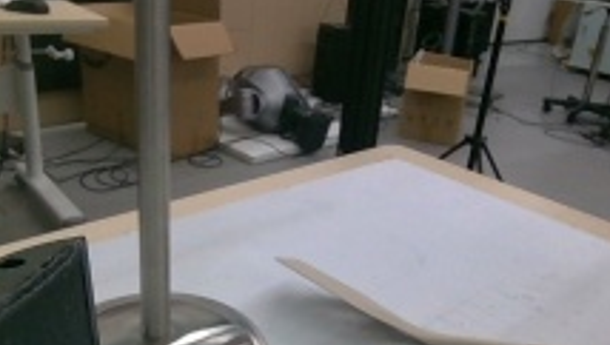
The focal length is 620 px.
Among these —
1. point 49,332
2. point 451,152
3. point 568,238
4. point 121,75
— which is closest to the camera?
point 49,332

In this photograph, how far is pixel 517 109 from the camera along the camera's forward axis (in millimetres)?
3643

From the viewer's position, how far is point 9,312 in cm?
6.8

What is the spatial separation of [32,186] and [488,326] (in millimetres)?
1776

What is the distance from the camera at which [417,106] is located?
111.29 inches

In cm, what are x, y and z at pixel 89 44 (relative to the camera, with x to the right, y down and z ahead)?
(-76.2, -45.1, 227.8)

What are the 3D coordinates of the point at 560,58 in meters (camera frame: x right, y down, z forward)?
(1.736, -0.770, 4.218)

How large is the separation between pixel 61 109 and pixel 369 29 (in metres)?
1.356

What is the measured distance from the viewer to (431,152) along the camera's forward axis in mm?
2791

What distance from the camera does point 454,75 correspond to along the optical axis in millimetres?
2747

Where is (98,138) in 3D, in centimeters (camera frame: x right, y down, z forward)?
(-81.4, -13.1, 250.0)

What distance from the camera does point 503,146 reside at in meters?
3.029

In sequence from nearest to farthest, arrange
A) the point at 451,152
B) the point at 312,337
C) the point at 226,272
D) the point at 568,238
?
the point at 312,337 → the point at 226,272 → the point at 568,238 → the point at 451,152

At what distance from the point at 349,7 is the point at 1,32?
235.7 cm

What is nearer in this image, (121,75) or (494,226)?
(494,226)

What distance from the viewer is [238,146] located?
2.440 m

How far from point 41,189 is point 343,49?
5.579 feet

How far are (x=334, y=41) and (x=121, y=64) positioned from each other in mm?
1207

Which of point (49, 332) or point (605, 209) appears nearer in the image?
point (49, 332)

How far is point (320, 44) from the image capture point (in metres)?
3.243

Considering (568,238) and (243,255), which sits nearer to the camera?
(243,255)

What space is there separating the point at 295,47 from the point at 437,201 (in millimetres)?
2730

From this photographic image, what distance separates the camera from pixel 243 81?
8.821 feet
